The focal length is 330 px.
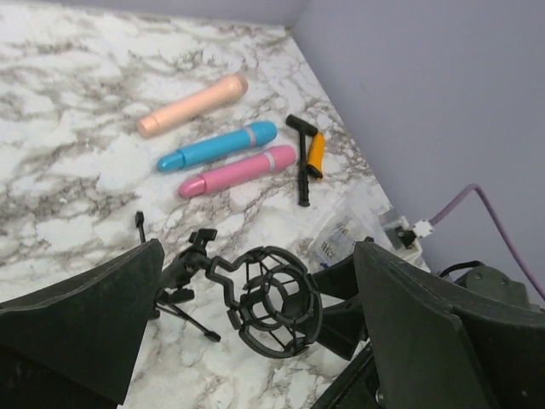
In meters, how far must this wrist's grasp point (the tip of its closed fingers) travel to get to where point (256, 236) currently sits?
0.40

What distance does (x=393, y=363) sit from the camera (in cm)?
10.2

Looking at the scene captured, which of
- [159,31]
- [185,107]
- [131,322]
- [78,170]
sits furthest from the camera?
[159,31]

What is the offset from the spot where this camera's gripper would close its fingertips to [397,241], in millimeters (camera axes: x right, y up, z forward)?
(146, -19, 231)

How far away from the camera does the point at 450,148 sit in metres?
0.72

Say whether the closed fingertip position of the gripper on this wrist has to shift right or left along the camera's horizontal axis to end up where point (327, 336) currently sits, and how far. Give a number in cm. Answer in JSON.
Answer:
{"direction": "right", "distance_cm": 6.7}

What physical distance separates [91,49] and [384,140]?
63.5 cm

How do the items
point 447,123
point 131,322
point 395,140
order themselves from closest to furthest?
point 131,322
point 447,123
point 395,140

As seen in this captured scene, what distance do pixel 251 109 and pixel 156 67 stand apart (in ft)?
0.62

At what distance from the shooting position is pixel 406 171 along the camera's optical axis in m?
0.80

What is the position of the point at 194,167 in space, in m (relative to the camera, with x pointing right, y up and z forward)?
(-0.127, 0.065, 0.529)

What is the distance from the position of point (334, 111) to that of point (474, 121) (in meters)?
0.31

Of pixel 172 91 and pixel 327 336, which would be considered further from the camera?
pixel 172 91

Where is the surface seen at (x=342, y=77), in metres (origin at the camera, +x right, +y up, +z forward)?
(0.172, 0.333, 0.841)

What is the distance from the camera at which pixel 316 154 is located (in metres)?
0.69

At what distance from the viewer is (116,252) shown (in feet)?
1.36

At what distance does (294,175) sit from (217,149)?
0.591 feet

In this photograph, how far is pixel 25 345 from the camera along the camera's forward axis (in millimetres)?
67

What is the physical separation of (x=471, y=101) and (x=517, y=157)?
14.0 centimetres

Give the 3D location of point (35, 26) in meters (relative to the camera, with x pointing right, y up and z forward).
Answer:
(-0.343, 0.260, 0.473)

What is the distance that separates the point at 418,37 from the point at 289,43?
308mm

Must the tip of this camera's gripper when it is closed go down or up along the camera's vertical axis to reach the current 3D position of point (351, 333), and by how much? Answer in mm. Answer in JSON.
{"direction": "down", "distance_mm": 121}

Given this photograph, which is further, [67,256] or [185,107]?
[185,107]

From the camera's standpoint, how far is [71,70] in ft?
1.56

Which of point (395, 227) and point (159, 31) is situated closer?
point (395, 227)

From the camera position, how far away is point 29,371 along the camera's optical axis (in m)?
0.07

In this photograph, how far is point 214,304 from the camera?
458mm
